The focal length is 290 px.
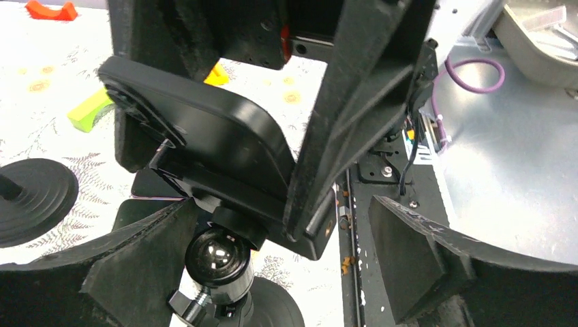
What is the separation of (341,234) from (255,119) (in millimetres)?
304

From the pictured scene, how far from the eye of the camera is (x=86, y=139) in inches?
16.05

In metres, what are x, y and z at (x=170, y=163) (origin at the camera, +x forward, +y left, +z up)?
(0.124, 0.051, 0.001)

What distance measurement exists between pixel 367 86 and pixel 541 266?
0.230ft

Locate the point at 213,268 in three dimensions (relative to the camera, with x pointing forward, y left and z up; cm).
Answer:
(11.5, 3.1, -4.0)

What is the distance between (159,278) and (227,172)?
0.141 feet

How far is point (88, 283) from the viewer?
0.213 ft

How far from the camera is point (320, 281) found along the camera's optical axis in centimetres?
31.7

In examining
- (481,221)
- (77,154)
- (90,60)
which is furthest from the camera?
(90,60)

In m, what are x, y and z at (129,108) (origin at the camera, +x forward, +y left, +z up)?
(0.100, 0.055, 0.020)

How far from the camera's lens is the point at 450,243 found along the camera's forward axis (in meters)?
0.083

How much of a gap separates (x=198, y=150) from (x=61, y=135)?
42.5cm

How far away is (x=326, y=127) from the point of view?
86 mm

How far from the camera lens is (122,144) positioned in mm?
118

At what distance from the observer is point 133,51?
0.360 ft

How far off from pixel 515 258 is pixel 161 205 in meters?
0.347

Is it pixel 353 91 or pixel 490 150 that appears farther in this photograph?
pixel 490 150

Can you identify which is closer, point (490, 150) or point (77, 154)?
point (77, 154)

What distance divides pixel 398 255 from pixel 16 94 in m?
0.595

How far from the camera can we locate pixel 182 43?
0.432 ft

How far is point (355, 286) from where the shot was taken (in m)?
0.318

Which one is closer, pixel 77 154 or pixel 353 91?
pixel 353 91

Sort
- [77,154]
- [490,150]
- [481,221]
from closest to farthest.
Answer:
[481,221] < [77,154] < [490,150]
